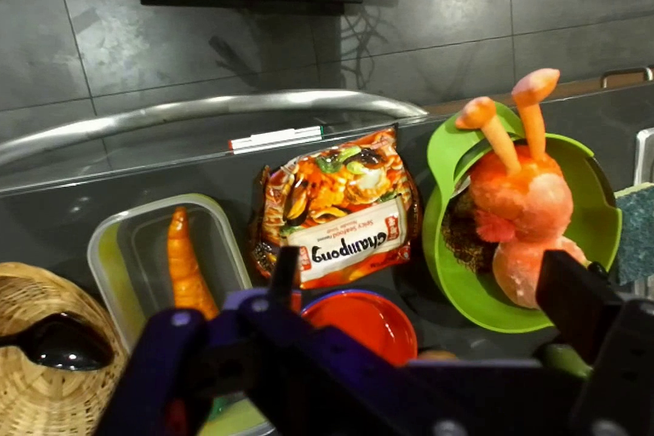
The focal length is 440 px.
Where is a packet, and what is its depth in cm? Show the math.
Position in the image: (341, 201)
Edges: (252, 242), (416, 190)
Size in pixels = sqrt((416 - 252)^2 + (242 - 190)^2) = 172 px
Actual size: about 16.6 cm
Depth = focal length * actual size / size in pixels = 440 * 16.6 / 172 = 42.5 cm
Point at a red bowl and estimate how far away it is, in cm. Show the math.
Position in the image: (356, 310)
Edges: (320, 297), (416, 344)
Size in pixels = sqrt((416 - 320)^2 + (344 - 297)^2) = 107 px
Actual size: about 10.8 cm
Depth = focal length * actual size / size in pixels = 440 * 10.8 / 107 = 44.4 cm
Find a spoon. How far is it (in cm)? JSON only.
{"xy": [61, 344], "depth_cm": 40.4}
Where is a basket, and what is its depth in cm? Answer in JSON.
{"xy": [17, 397], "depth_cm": 42.3}
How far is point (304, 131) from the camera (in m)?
0.475
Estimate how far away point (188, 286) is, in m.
0.400
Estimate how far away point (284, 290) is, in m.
0.127
